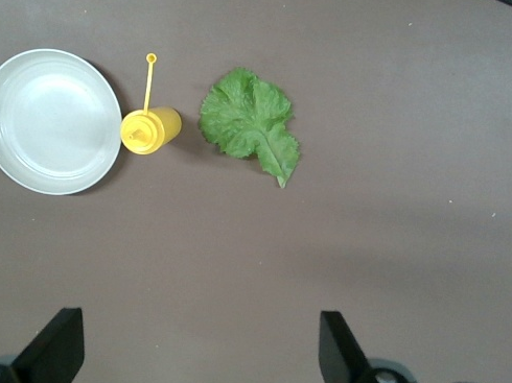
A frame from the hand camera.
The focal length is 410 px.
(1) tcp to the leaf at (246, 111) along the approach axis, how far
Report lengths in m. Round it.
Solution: Something like 0.40 meters.
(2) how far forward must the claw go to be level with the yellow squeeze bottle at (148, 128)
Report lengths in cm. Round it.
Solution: Approx. 26 centimeters.
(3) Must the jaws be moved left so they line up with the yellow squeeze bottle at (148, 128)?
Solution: yes
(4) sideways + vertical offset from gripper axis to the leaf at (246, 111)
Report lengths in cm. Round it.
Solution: It's 3 centimeters to the right and 10 centimeters up.
